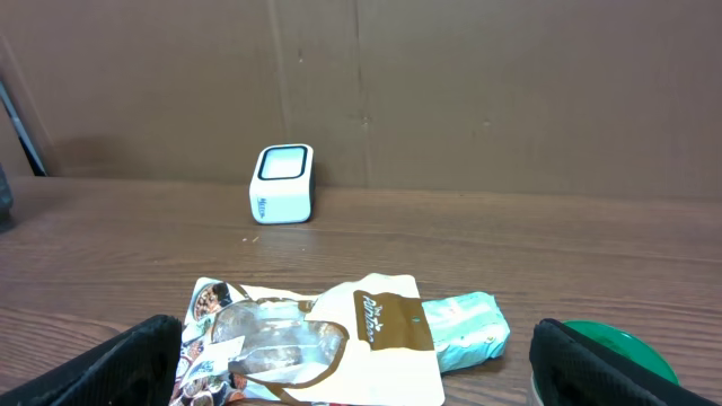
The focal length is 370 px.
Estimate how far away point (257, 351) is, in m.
0.299
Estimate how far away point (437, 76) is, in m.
0.544
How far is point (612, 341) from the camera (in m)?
0.214
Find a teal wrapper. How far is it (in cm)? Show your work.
Position in the image: (465, 317)
Endpoints: (433, 338), (503, 318)
Apparent size = sqrt((503 - 433)^2 + (338 - 318)^2) = 73 px
True size: about 6.0 cm
Distance = focal length * true size / apparent size = 370 * 6.0 / 73 = 30.4 cm
